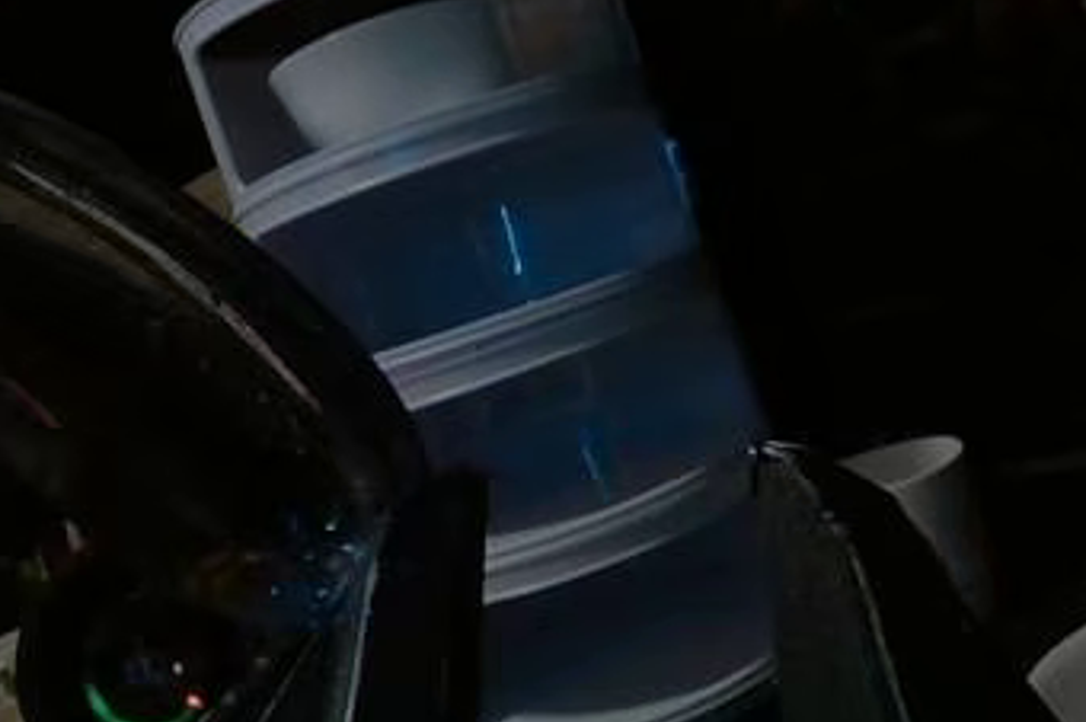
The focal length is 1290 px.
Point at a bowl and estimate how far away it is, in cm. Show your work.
Pixel: (381, 71)
Edges: (285, 109), (495, 31)
Size in the image = √((495 − 285)² + (109 − 31)²) = 224 px
Actual size ≈ 10.2 cm
Distance = focal length × actual size / size in the image = 1290 × 10.2 / 224 = 58.7 cm
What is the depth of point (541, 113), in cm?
58.3
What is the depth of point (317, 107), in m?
0.589
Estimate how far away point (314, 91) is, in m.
0.589
